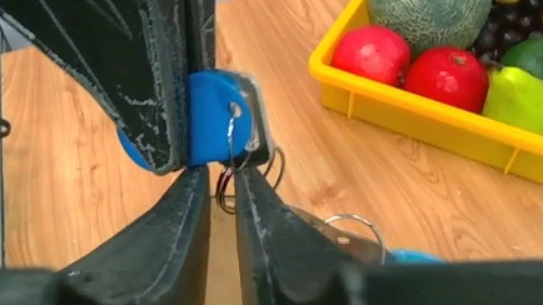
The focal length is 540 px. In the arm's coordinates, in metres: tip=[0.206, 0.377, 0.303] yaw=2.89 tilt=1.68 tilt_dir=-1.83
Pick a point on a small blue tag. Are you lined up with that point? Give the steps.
Small blue tag: pixel (214, 93)
Spot straight below the gripper: (208, 176)
Offset right in the picture ≈ 0.005 m
Offset up in the picture ≈ -0.003 m
Picture right, in the arm's axes = (cos(yaw), sin(yaw)) = (cos(2.89), sin(2.89)) = (-0.969, 0.249)
Picture up, in the arm's axes = (-sin(yaw), cos(yaw)) = (-0.249, -0.969)
Move = offset right × picture right + offset up × picture up = 0.005 × (-0.969, 0.249) + (-0.003) × (-0.249, -0.969) = (-0.004, 0.004) m
Goal = tip + move = (0.206, 0.377) + (-0.004, 0.004) = (0.202, 0.381) m
Length of the move = √((-0.004)² + 0.004²) = 0.006 m
Lined up (within 0.02 m)? 0.006 < 0.02, so yes
